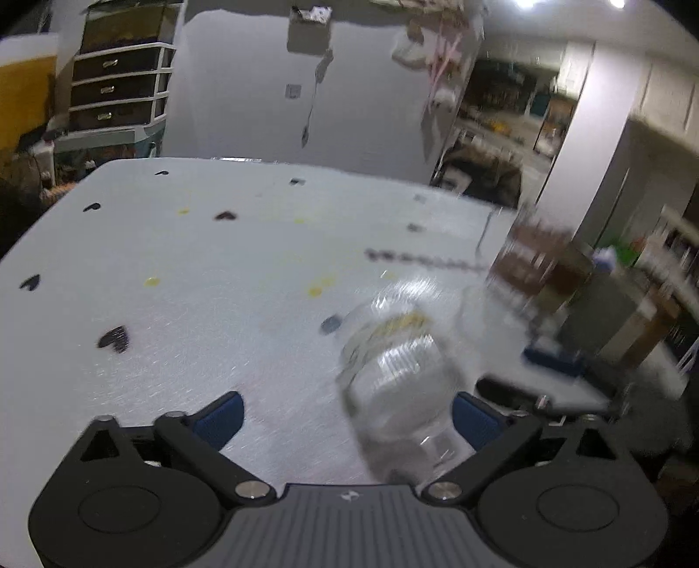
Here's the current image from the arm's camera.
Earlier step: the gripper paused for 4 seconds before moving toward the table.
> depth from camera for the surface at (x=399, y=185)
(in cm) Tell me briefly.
The depth of the surface at (x=399, y=185) is 67.9 cm.
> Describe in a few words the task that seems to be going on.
Reaching to grasp a clear object
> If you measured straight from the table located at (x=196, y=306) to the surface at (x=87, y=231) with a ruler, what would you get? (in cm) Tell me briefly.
The estimated distance from the surface at (x=87, y=231) to the table located at (x=196, y=306) is 22.5 cm.
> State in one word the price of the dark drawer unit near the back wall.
Unknown
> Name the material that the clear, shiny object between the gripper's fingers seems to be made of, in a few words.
Clear plastic or glass
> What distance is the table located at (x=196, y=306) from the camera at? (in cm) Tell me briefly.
From where the picture was taken, the table located at (x=196, y=306) is about 26.7 cm away.
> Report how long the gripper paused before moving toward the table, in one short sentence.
The gripper paused for 4 seconds.
